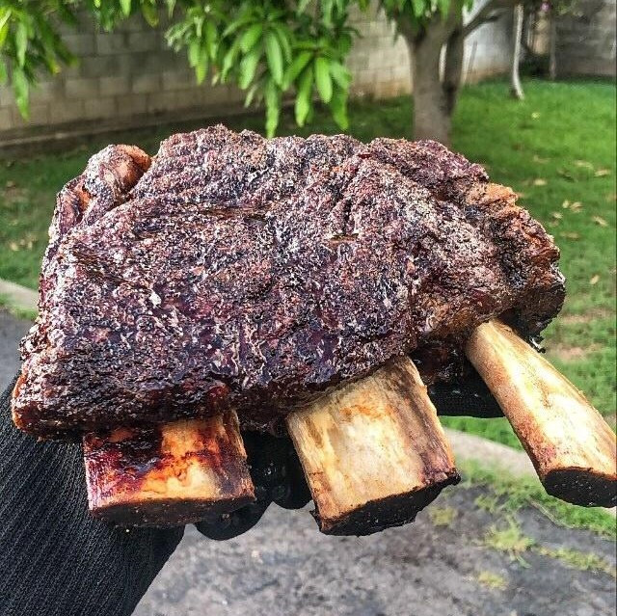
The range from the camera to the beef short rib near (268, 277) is 15.7 inches.
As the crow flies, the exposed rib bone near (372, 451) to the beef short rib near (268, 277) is 2.9 inches.
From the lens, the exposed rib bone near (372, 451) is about 15.4 inches away.
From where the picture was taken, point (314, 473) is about 15.4 inches away.
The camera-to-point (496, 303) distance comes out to 16.7 inches.
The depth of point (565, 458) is 15.5 inches.
